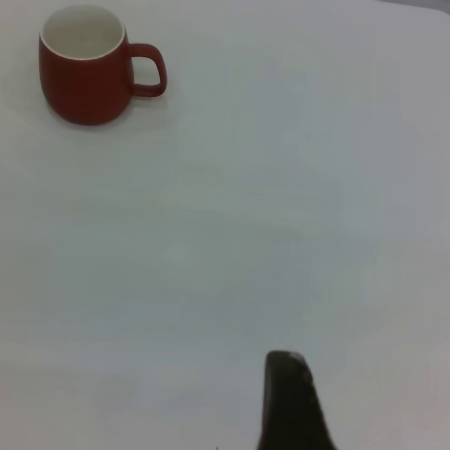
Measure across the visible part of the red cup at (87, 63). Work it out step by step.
True size ≈ 9.2 cm
Edges: (42, 88), (128, 42)
Size in the image = √((128 - 42)² + (88 - 42)²) = 98 px
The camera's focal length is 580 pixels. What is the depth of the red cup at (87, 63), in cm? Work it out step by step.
Distance = focal length × true size / size in the image = 580 × 9.2 / 98 = 54.4 cm
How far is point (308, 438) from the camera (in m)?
0.09
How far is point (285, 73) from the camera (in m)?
0.60
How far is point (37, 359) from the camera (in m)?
0.44
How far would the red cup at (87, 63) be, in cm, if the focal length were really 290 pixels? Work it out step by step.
Distance = focal length × true size / size in the image = 290 × 9.2 / 98 = 27.2 cm
